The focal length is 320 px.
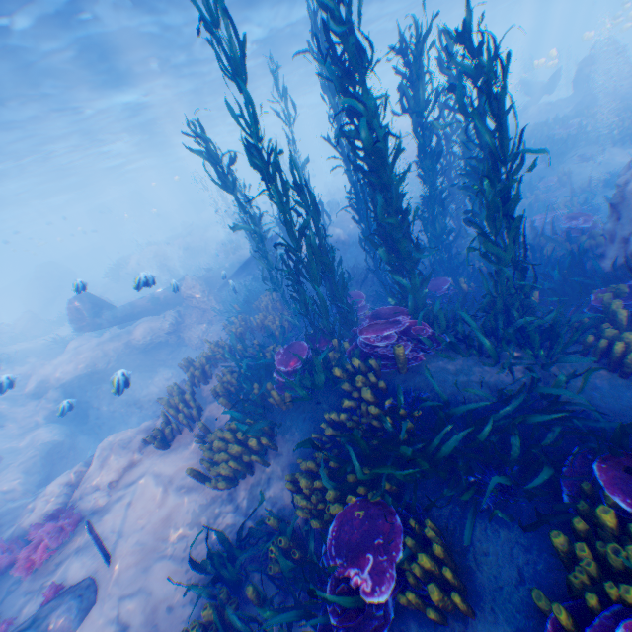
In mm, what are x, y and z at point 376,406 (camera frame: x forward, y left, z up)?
(5641, -1084, -1613)

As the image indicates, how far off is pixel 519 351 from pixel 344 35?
20.2ft

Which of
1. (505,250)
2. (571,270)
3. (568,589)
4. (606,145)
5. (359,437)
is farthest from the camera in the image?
(606,145)

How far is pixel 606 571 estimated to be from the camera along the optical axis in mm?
2922

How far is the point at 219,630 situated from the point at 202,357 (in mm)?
6437

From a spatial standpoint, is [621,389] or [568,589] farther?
[621,389]

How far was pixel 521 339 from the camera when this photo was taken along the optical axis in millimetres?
5559

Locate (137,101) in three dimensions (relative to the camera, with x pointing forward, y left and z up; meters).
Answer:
(21.95, 12.38, 14.92)

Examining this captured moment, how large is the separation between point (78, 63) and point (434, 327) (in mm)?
20052

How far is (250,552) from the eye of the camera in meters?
5.21

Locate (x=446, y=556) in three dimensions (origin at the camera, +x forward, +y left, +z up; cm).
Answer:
(372, -154, -283)

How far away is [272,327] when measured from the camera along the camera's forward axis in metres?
10.3

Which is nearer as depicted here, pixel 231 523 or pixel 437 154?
pixel 231 523

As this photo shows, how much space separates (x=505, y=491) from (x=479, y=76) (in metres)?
6.68

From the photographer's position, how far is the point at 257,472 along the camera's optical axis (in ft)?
21.4

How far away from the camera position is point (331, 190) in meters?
35.2

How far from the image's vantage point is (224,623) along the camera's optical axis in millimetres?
4535

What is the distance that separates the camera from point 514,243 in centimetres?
531

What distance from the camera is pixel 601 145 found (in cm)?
1490

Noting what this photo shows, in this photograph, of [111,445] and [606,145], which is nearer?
[111,445]

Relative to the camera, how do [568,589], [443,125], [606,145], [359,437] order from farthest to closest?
[606,145], [443,125], [359,437], [568,589]

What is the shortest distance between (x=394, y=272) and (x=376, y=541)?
5248 millimetres

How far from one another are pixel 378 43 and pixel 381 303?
3653cm
